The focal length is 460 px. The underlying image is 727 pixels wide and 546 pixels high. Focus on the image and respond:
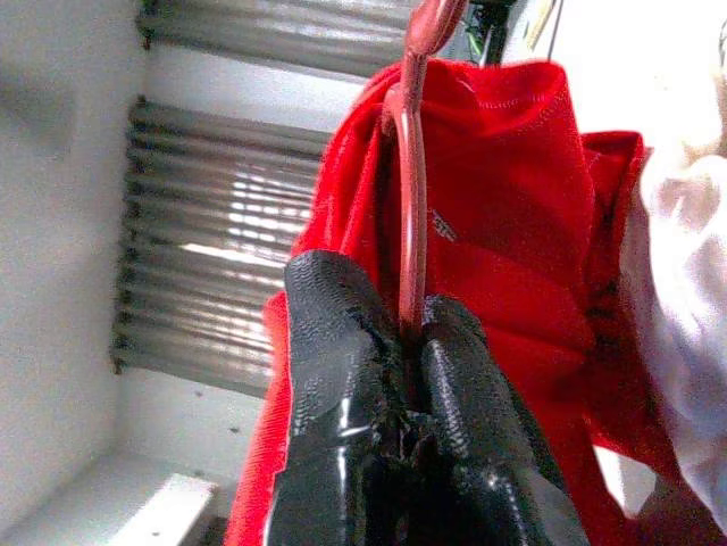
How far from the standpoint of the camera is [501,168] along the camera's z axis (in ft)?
0.506

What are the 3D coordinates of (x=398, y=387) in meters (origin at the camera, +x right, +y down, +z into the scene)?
(0.004, 0.016, 0.062)

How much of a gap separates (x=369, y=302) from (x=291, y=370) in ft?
0.056

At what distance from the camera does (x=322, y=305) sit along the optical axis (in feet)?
0.237

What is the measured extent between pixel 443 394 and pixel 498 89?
126mm

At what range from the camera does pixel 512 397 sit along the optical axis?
6.9 cm

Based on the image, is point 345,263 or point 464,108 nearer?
point 345,263

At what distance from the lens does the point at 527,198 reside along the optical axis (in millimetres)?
161

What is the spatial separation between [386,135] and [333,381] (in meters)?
0.076

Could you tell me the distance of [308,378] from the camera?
6.4 centimetres

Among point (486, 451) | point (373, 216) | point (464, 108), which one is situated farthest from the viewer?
point (464, 108)

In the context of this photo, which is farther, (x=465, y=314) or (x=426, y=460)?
(x=465, y=314)

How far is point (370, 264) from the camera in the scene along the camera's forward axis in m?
0.110

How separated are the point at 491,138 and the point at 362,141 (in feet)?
0.160

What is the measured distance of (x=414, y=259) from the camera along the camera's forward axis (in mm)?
86

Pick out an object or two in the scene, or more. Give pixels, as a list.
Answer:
- thin pink hanger (411, 172)

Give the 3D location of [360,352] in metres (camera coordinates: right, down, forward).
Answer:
(-0.001, 0.012, 0.063)

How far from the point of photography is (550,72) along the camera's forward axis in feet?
0.532
